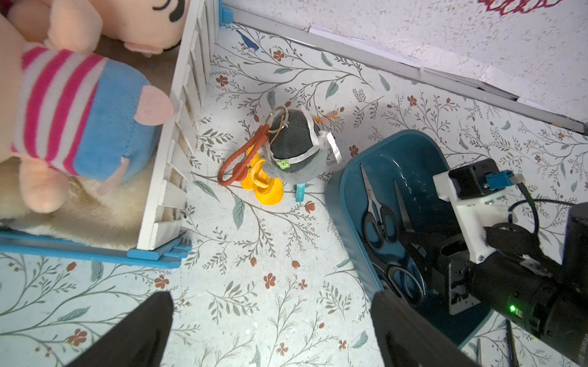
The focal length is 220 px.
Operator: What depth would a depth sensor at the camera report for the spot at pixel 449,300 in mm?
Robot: 258 mm
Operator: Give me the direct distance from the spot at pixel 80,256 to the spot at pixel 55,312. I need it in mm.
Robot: 133 mm
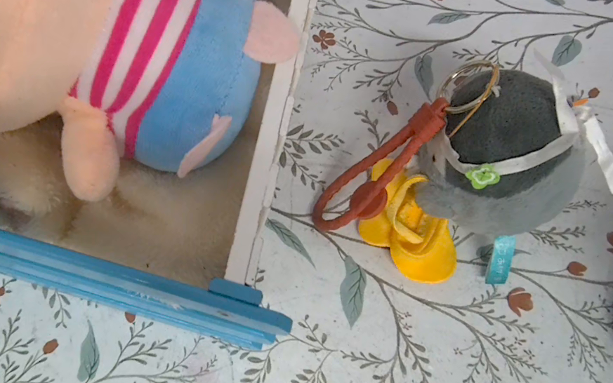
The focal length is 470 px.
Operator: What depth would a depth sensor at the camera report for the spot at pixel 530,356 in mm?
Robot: 296 mm
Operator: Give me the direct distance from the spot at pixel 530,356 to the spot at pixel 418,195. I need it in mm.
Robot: 107 mm
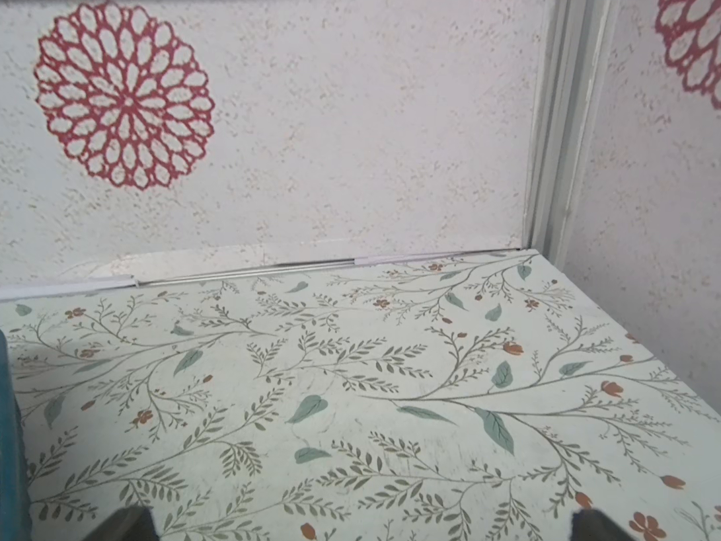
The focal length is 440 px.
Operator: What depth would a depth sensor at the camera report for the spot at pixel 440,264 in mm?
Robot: 491 mm
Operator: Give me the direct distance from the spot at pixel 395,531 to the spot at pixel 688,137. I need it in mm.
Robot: 363 mm
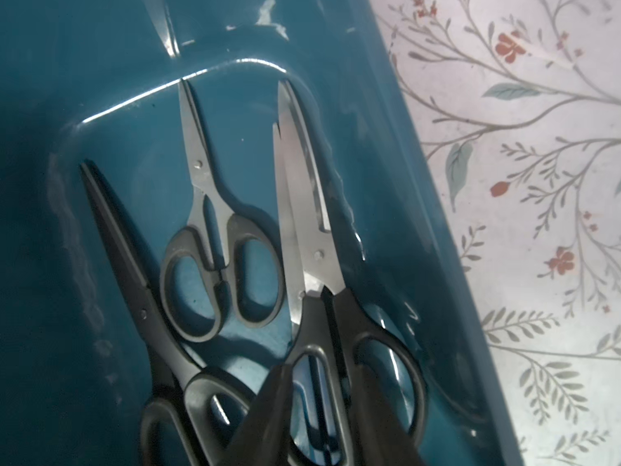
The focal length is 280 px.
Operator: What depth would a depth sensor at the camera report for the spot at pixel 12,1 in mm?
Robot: 92 mm
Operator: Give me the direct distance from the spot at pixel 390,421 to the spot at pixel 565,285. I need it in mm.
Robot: 137 mm
